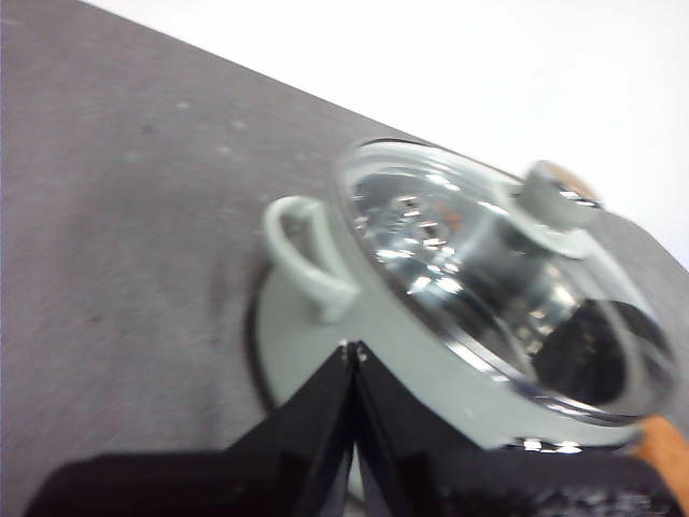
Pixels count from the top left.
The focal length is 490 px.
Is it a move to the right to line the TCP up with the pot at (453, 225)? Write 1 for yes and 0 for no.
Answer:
1
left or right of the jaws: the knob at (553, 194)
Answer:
Right
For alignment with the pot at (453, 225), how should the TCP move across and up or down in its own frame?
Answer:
8.3 centimeters to the right / 4.3 centimeters down
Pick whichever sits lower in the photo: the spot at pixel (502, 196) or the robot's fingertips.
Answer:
The robot's fingertips
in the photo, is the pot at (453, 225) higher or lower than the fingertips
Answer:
Higher
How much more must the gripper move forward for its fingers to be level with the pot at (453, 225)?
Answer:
Approx. 27.0 centimeters
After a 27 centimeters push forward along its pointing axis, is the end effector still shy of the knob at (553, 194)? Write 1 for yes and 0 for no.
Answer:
0
